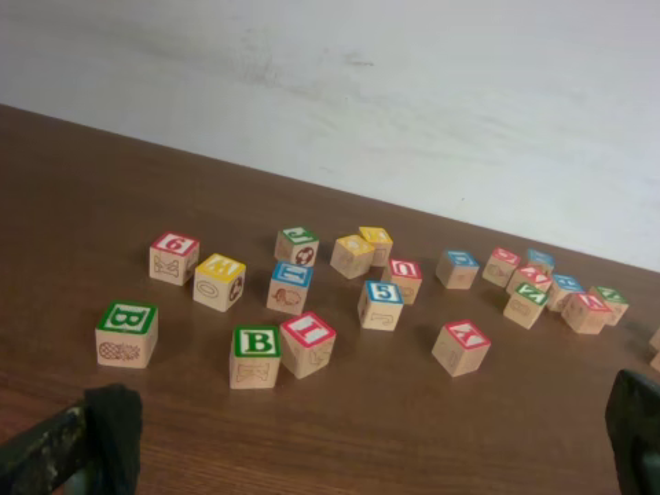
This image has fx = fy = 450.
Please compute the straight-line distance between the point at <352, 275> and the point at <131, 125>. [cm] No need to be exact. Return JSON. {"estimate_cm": 39}
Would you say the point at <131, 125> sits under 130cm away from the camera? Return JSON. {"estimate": true}
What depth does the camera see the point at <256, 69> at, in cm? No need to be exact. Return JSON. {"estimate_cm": 56}
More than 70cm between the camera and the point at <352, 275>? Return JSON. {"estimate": false}
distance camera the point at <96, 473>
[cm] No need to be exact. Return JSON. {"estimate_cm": 8}
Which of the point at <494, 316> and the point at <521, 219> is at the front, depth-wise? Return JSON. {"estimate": "point at <494, 316>"}
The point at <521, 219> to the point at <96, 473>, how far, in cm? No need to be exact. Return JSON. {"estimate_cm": 62}
